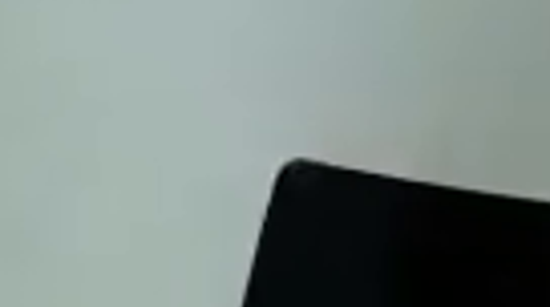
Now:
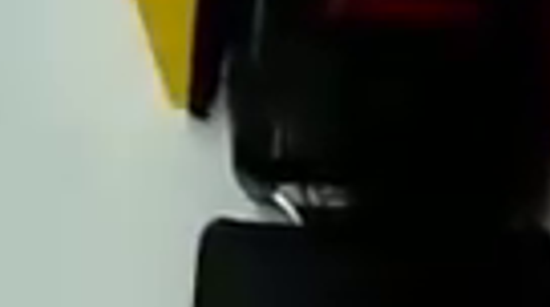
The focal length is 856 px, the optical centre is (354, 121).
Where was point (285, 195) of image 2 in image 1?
moved
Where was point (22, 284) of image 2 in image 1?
[67, 253]
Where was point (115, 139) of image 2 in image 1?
[177, 131]
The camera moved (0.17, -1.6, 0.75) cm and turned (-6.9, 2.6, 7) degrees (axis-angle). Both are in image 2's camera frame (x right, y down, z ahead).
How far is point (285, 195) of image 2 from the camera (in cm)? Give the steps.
Match in image 1: it moved, so can't triangulate
Estimated depth ≈ 12.9 cm
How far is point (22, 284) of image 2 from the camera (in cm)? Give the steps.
Match in image 1: (67, 253)
Lens distortion: too large to triangulate
Estimated depth ≈ 14.1 cm
